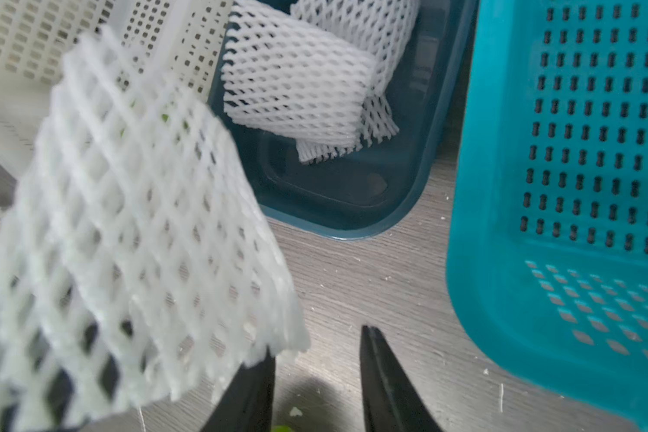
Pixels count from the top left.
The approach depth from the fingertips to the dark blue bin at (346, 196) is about 5.6 inches.
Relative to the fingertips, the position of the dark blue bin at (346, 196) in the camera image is higher.
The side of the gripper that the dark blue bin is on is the right.
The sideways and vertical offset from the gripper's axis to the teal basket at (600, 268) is 6.3 inches right and 1.3 inches down.
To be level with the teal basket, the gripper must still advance 2.6 inches.
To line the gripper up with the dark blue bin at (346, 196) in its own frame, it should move 0.6 inches right and 1.3 inches down.
